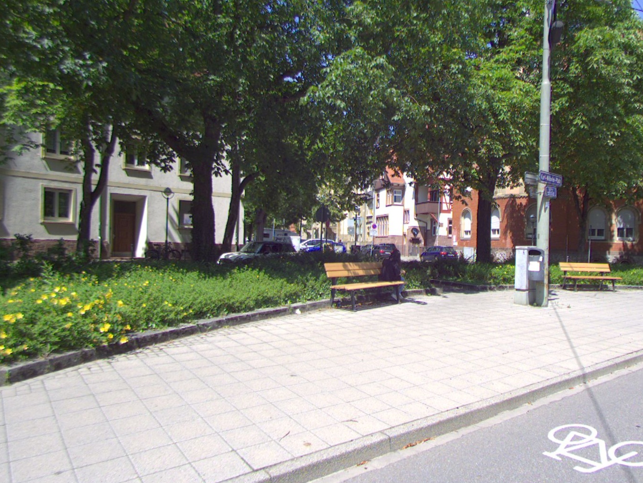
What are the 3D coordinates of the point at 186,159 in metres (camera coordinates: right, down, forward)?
(-3.21, -1.88, 11.63)

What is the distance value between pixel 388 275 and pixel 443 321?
6.95 ft

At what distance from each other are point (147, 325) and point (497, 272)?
1099cm

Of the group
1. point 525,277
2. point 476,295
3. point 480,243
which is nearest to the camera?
point 525,277

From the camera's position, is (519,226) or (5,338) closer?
(5,338)

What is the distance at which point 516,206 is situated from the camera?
34794 mm

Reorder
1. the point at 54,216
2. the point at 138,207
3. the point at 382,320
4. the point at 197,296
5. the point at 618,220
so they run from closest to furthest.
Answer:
the point at 197,296 → the point at 382,320 → the point at 54,216 → the point at 138,207 → the point at 618,220

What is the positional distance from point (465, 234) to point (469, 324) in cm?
3621

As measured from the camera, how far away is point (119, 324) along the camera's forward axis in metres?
5.84

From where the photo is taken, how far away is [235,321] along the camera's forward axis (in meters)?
7.03

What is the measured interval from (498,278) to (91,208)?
2082cm

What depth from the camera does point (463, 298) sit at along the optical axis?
11.0m

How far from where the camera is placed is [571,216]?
34.4m

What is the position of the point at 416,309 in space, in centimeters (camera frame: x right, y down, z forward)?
(185, 126, 901)

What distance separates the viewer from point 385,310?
28.3ft

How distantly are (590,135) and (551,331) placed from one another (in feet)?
37.9

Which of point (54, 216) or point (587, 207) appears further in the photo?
point (587, 207)

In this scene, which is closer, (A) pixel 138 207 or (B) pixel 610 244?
(A) pixel 138 207

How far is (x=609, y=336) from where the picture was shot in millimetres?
7193

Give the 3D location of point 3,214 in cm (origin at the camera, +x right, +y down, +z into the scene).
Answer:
(-1435, -117, 2275)

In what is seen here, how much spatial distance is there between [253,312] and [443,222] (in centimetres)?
4931

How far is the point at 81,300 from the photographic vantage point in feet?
18.0

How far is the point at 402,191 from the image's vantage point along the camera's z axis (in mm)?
60387
